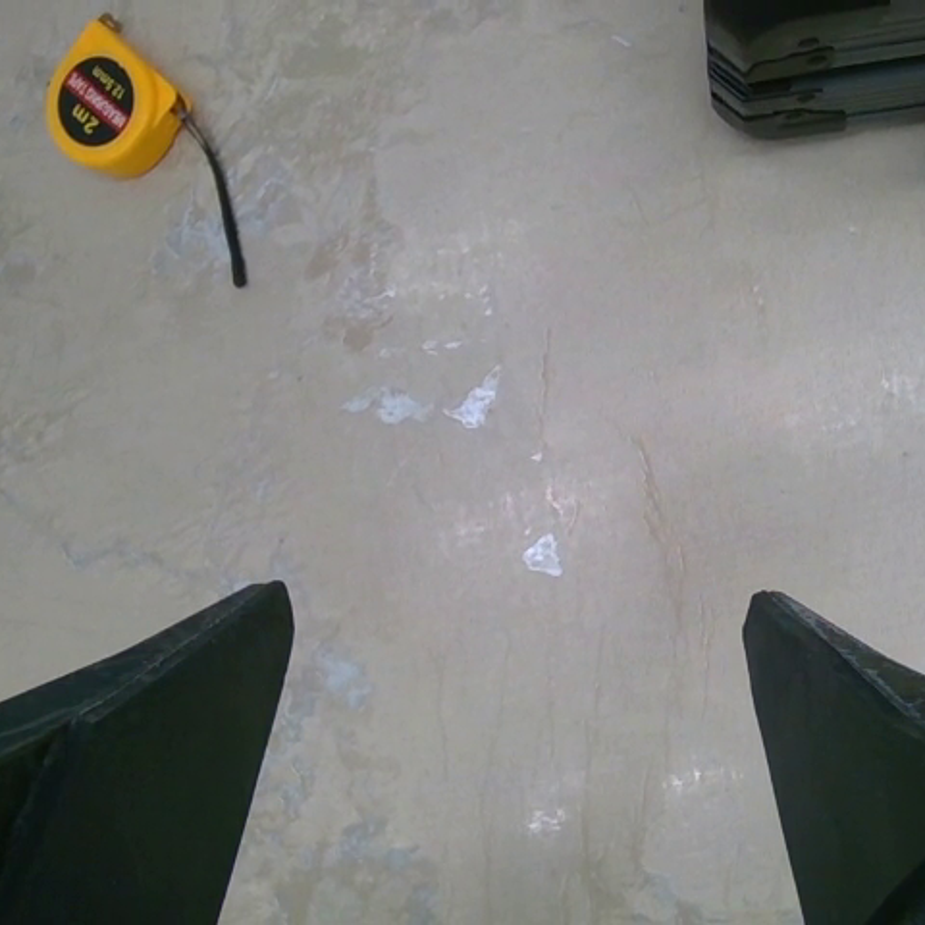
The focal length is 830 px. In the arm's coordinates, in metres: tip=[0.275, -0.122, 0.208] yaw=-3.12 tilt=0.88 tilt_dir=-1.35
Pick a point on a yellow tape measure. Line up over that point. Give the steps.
Yellow tape measure: pixel (118, 110)
Spot straight below the gripper: (648, 535)
Gap right in the picture ≈ -0.234 m
Gap up in the picture ≈ 0.185 m
Picture right, in the arm's axes = (cos(yaw), sin(yaw)) = (cos(-3.12), sin(-3.12)) = (-1.000, -0.022)
Picture up, in the arm's axes = (-sin(yaw), cos(yaw)) = (0.022, -1.000)
Move = gap right × picture right + gap up × picture up = -0.234 × (-1.000, -0.022) + 0.185 × (0.022, -1.000) = (0.238, -0.180) m
Goal = tip + move = (0.275, -0.122) + (0.238, -0.180) = (0.513, -0.302) m
Length of the move = √(0.238² + (-0.180)²) = 0.298 m
Lined up already (within 0.02 m)? 0.298 ≥ 0.02, so no
